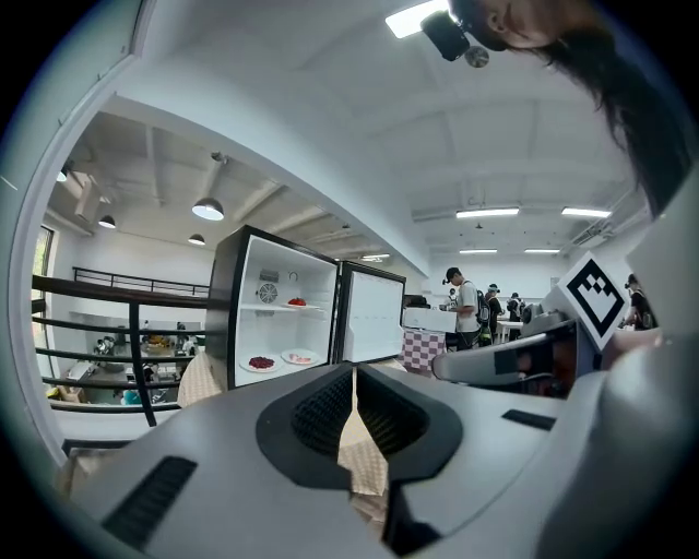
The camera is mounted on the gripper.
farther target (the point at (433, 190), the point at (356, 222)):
the point at (433, 190)
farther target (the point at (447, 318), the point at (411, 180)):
the point at (411, 180)
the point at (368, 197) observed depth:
2.44 meters
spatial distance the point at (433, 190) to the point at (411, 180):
0.59 meters
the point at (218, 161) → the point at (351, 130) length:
2.11 meters
